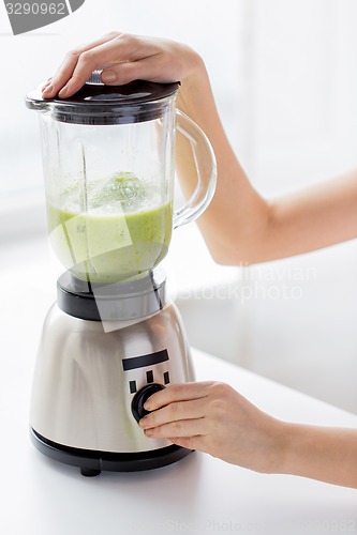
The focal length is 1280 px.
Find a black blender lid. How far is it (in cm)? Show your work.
Position in the image: (107, 103)
Opposite edges: (28, 107), (176, 92)
Size in pixels = sqrt((176 - 28)^2 + (107 - 92)^2) = 149 px
Physical size: about 14.3 cm
Distance from the camera = focal length * physical size / size in pixels = 1280 * 14.3 / 149 = 122.8 cm
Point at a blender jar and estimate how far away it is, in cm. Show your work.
Position in the image: (117, 177)
Opposite edges: (110, 281), (121, 87)
Size in pixels = sqrt((121 - 110)^2 + (281 - 87)^2) = 194 px
Physical size: about 19.8 cm
Distance from the camera = focal length * physical size / size in pixels = 1280 * 19.8 / 194 = 130.6 cm
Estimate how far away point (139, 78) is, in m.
1.304
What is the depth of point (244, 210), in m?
1.653
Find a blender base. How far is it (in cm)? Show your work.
Position in the image: (107, 458)
Opposite edges: (34, 445), (191, 452)
Size in pixels = sqrt((191 - 34)^2 + (452 - 445)^2) = 157 px
Physical size: about 16.3 cm
Distance from the camera = focal length * physical size / size in pixels = 1280 * 16.3 / 157 = 132.9 cm
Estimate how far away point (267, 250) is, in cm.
171.3
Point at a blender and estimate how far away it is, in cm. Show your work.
Position in the image: (113, 272)
Opposite edges: (97, 474), (122, 86)
Size in pixels = sqrt((122 - 97)^2 + (474 - 86)^2) = 389 px
Physical size: about 39.7 cm
Distance from the camera = focal length * physical size / size in pixels = 1280 * 39.7 / 389 = 130.6 cm
